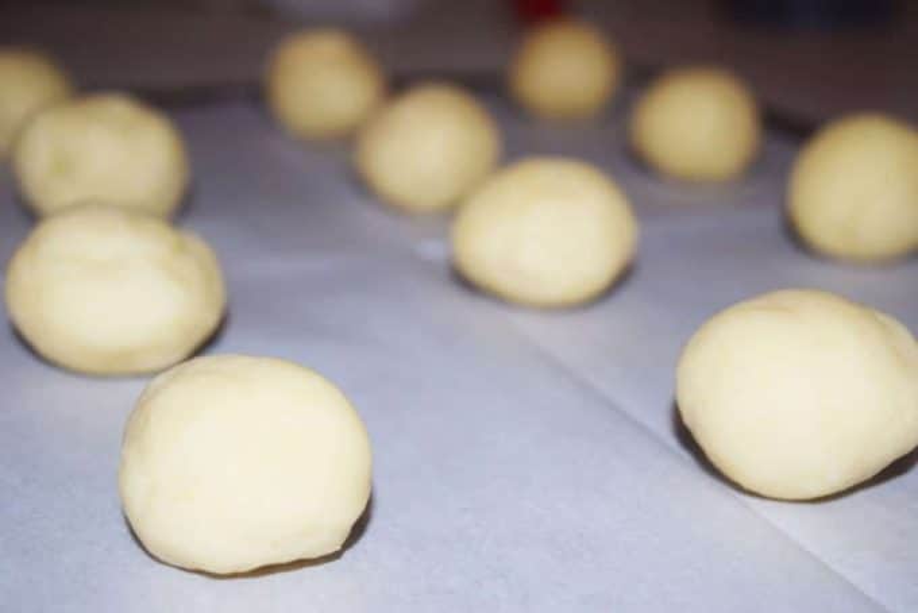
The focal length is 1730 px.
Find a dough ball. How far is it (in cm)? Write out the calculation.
Pixel: (243, 463)
Edge pixels: (122, 469), (370, 461)
Span in the image = sqrt((370 - 122)^2 + (469 - 461)^2) = 248 px
True span: about 4.9 cm
Distance from the camera = focal length * true span / span in the image = 1730 * 4.9 / 248 = 34.2 cm
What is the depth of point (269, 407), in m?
0.34
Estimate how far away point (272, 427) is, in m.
0.34
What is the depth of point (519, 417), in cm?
40.4
